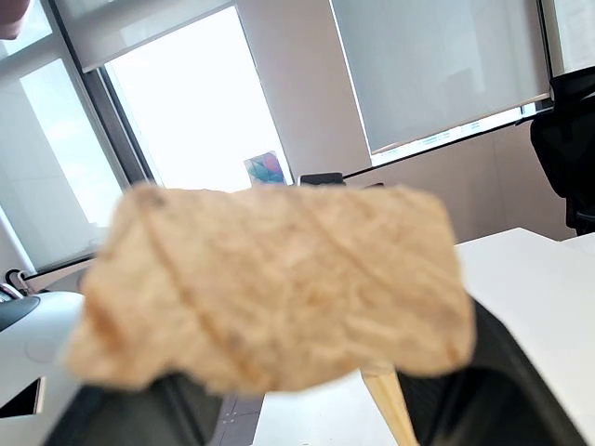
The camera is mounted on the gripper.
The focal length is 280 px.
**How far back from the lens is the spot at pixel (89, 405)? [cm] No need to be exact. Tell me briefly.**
About 5 cm.

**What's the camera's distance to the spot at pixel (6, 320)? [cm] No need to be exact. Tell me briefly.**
About 19 cm from the camera.

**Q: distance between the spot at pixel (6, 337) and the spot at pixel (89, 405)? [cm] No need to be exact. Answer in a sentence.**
It comes to 19 cm.

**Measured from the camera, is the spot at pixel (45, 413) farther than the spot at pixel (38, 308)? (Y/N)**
N

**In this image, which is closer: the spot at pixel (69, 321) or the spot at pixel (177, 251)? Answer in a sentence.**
The spot at pixel (177, 251) is closest.

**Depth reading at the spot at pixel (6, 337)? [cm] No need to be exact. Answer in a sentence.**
The camera is 17 cm from the spot at pixel (6, 337).

